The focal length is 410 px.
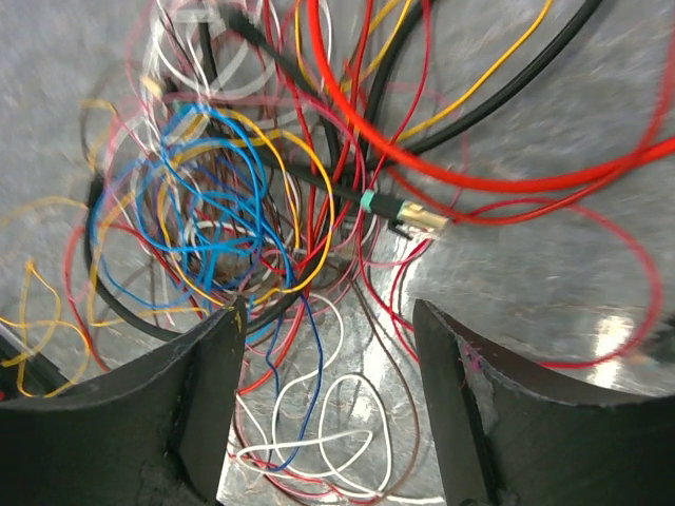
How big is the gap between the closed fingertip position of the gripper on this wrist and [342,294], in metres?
0.085

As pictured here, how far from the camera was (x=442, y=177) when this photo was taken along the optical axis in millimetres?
192

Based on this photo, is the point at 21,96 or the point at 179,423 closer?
the point at 179,423

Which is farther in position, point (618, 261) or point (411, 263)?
point (411, 263)

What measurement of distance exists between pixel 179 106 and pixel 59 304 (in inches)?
9.16

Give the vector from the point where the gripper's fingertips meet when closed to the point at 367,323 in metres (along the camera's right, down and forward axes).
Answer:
(0.020, 0.017, 0.078)

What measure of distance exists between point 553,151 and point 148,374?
186 millimetres

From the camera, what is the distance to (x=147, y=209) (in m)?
0.320

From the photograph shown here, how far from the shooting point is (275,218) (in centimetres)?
24.5

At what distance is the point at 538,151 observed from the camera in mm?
190

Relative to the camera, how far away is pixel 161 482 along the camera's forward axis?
0.249 feet

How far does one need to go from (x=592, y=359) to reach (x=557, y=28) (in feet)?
0.492

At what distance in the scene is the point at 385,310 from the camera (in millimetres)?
222

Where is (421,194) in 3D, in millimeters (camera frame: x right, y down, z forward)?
(44, -31, 213)

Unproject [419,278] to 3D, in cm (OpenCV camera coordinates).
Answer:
(4.4, 1.3, 21.5)

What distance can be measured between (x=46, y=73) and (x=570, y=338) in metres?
0.500

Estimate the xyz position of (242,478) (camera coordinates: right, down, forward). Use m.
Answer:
(-0.061, 0.147, 0.269)

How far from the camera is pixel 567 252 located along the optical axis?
0.598 feet

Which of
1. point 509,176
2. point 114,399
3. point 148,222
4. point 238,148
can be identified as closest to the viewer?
point 114,399

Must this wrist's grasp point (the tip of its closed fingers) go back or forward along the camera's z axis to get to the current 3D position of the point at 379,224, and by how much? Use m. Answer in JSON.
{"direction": "forward", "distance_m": 0.074}

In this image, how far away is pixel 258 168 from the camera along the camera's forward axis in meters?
0.229

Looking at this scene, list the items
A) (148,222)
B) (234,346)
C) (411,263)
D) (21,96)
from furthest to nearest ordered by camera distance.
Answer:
1. (21,96)
2. (148,222)
3. (411,263)
4. (234,346)

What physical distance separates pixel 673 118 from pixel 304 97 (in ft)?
0.582

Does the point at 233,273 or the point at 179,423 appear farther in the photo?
the point at 233,273

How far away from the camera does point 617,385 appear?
172 mm

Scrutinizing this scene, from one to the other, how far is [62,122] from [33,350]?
0.730 ft

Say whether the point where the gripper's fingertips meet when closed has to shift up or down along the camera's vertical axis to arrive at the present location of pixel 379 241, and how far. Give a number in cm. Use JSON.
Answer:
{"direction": "up", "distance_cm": 2.7}
